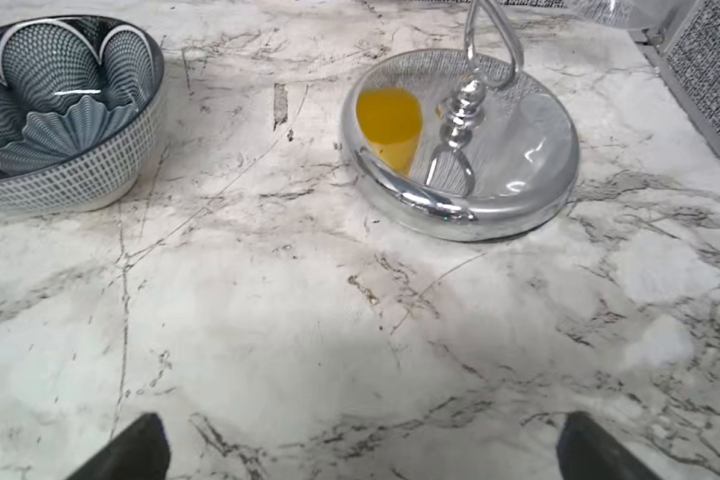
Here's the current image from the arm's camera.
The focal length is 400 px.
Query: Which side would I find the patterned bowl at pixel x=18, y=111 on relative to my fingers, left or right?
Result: left
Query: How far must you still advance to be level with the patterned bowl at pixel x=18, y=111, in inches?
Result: 6.2
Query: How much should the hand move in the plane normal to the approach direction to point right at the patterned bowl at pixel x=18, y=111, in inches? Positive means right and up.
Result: [-7.5, 1.4]
